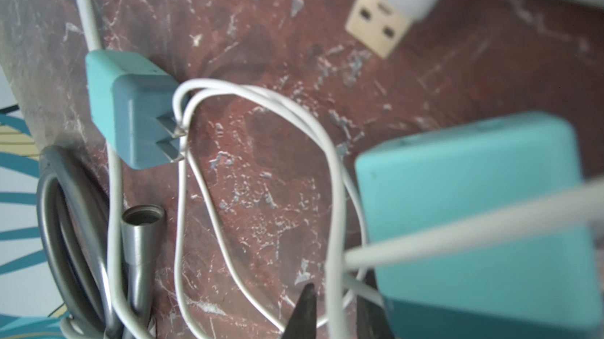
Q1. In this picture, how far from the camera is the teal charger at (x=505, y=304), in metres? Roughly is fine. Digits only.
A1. 0.05

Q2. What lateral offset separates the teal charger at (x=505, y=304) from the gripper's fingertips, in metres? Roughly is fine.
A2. 0.03 right

